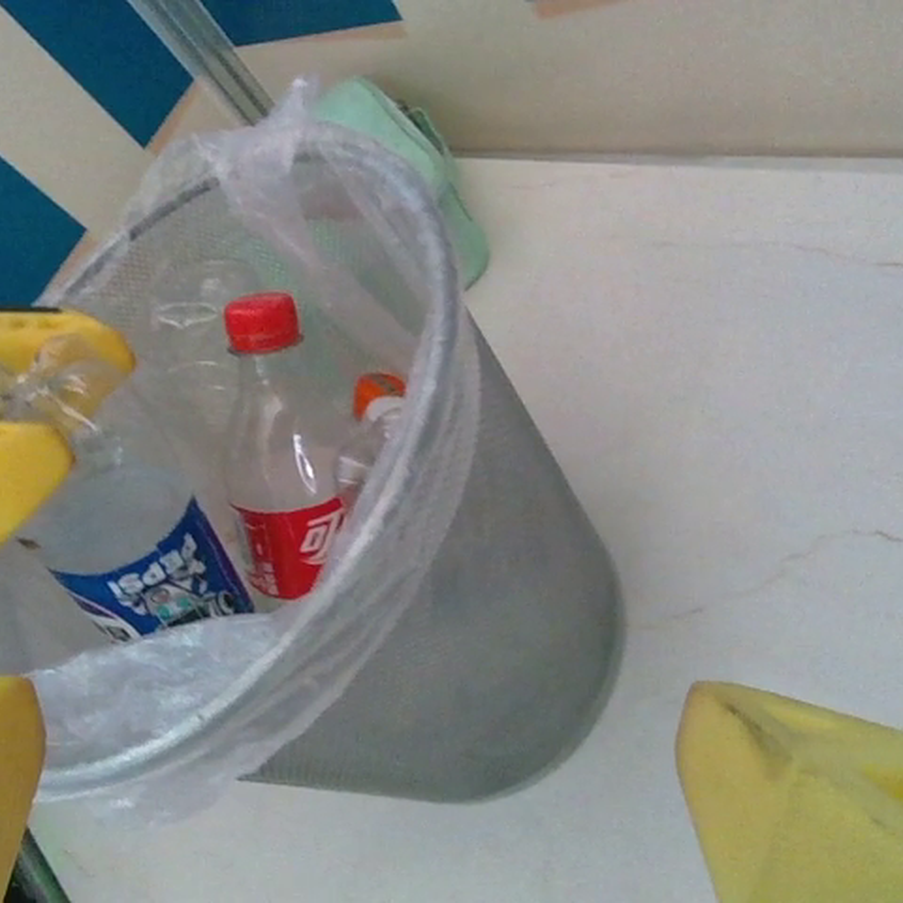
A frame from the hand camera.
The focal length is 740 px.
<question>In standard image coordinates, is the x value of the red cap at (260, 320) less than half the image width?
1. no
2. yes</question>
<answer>2.</answer>
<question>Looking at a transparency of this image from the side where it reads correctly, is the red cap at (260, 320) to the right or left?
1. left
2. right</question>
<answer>1.</answer>
